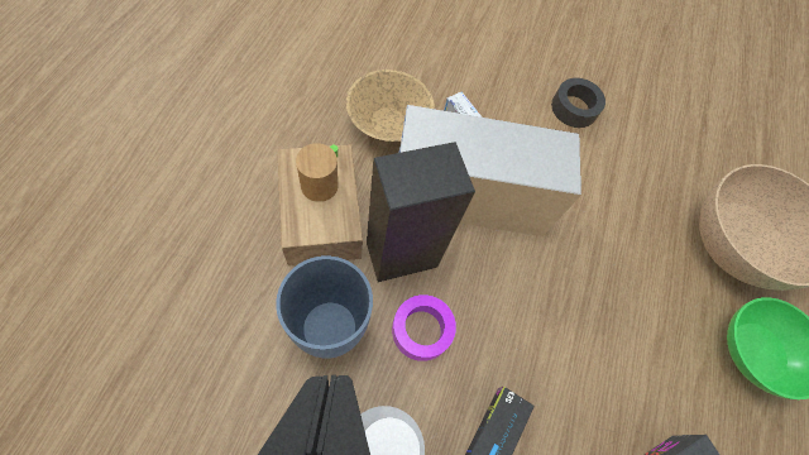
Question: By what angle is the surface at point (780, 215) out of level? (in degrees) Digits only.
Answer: 56

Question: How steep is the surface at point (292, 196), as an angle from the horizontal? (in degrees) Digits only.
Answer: 0

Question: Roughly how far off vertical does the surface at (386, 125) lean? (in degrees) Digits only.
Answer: 89

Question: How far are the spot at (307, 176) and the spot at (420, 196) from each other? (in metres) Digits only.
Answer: 0.11

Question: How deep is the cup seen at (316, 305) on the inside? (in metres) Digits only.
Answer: 0.08

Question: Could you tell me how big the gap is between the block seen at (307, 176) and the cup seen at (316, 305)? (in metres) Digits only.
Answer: 0.03

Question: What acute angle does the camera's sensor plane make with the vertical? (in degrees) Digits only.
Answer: 65

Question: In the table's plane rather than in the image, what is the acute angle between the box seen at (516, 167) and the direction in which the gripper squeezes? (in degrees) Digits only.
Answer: 9

